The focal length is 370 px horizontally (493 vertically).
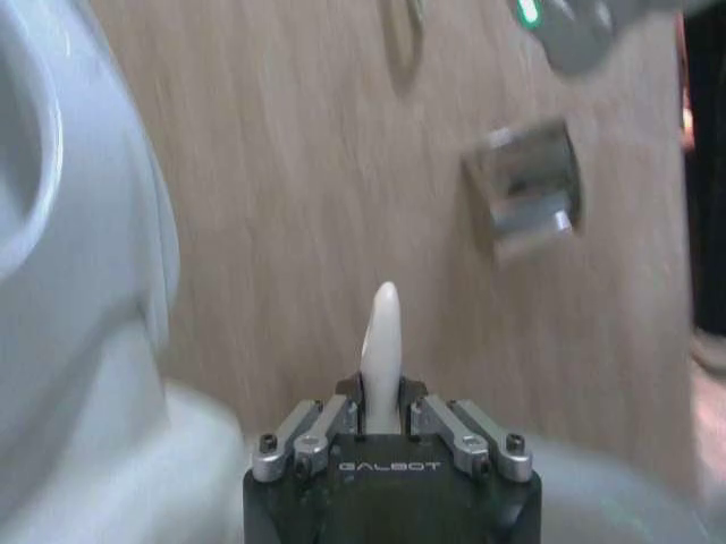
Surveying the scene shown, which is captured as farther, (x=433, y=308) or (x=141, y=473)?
(x=433, y=308)

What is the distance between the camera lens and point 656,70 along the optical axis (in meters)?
0.599

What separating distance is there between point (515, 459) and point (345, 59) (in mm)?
576

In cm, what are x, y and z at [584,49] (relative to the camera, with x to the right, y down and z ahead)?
(21.0, -16.4, 35.3)

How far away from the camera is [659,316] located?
66.1 cm

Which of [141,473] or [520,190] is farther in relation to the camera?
[520,190]

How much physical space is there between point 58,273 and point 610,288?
0.756 m

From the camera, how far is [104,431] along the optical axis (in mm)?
265

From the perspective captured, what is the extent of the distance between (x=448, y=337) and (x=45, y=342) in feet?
1.834

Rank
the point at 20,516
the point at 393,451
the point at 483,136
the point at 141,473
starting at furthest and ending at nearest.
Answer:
the point at 483,136, the point at 141,473, the point at 20,516, the point at 393,451

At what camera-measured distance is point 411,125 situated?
0.613 m

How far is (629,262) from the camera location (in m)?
0.646

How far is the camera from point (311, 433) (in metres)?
0.141

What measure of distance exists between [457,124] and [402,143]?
0.095 meters

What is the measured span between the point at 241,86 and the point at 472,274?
45.8 cm

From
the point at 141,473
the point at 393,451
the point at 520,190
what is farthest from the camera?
the point at 520,190

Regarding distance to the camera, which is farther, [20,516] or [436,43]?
[436,43]

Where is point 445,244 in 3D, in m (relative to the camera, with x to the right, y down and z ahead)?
(0.135, -0.042, 0.639)

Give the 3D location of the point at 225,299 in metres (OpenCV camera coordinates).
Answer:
(-0.250, 0.031, 0.648)

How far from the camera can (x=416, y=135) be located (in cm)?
61.6

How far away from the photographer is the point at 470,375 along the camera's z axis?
669mm

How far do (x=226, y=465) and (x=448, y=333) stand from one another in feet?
1.504

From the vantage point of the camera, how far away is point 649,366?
673mm
